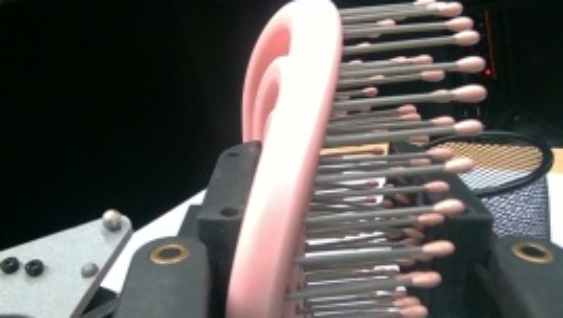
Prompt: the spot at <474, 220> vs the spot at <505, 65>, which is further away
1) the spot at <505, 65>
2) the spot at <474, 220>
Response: 1

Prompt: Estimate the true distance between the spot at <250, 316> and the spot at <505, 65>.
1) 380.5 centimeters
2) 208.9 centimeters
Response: 2

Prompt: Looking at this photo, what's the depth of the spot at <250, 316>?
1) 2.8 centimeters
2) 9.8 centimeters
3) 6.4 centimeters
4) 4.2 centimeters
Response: 3

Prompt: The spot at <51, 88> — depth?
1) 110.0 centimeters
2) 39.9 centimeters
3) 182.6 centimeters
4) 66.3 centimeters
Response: 1

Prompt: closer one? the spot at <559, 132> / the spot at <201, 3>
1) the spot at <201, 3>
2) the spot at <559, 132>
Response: 1

